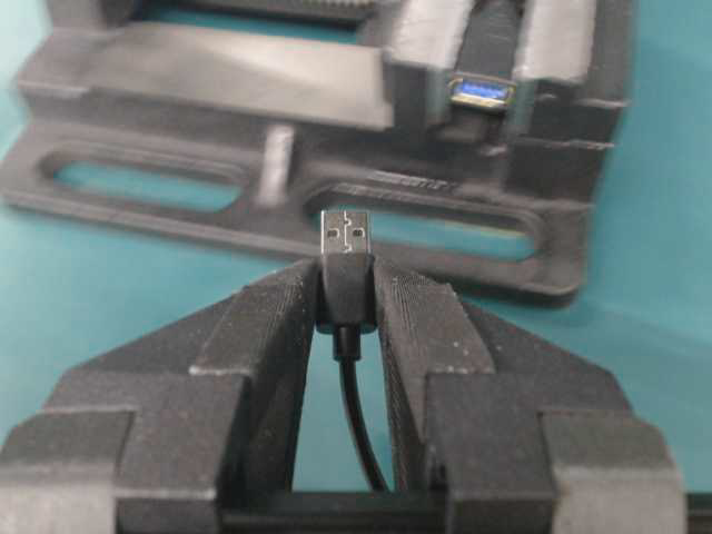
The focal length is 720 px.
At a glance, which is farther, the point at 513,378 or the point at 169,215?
the point at 169,215

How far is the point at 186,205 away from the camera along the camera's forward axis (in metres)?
0.237

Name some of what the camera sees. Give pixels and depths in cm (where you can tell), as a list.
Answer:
- connector [484, 91]: 19.1 cm
- USB cable [346, 268]

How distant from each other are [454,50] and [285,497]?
0.477 ft

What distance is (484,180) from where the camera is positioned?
21.9 centimetres

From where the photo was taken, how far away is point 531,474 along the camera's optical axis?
71 mm

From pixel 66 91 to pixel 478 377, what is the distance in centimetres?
19.8

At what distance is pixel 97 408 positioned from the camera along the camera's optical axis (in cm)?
8.0

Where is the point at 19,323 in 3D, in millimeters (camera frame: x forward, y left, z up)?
(208, 95, -14)

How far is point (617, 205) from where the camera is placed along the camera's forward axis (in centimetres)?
23.0

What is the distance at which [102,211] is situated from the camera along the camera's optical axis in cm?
22.8

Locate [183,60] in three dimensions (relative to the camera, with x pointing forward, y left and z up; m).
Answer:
(0.239, 0.056, 0.071)

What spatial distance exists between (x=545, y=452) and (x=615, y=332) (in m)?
0.143

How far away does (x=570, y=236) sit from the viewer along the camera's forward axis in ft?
0.690

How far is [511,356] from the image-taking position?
0.096 metres

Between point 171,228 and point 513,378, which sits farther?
point 171,228

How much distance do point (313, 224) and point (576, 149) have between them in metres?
0.079
